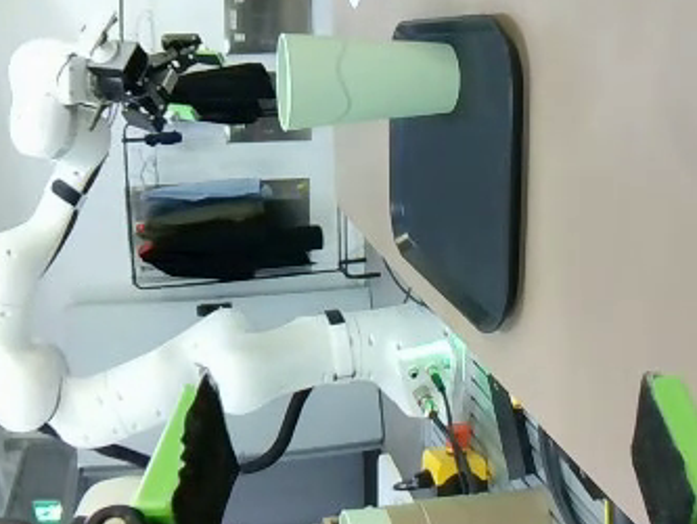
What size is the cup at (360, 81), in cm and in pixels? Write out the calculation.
Physical size ≈ 16.5 cm
Endpoints: (275, 81), (459, 81)
Apparent size = 459 − 275 = 184 px
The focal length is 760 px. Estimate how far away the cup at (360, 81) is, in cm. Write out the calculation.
Depth = focal length × physical size / apparent size = 760 × 16.5 / 184 = 68.2 cm
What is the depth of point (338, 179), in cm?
125.7
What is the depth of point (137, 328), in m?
4.46
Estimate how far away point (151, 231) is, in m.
4.26
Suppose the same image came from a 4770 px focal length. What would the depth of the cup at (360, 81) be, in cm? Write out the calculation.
Depth = focal length × physical size / apparent size = 4770 × 16.5 / 184 = 427.7 cm
